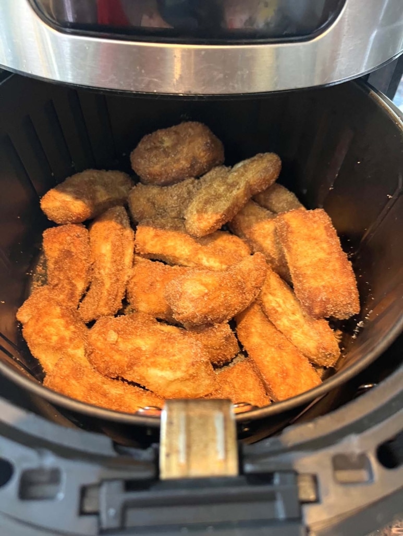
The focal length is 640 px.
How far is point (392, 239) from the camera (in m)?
0.341
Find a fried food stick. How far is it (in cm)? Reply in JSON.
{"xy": [151, 355], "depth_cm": 33.1}
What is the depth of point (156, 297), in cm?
37.2
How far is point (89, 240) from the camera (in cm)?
39.9
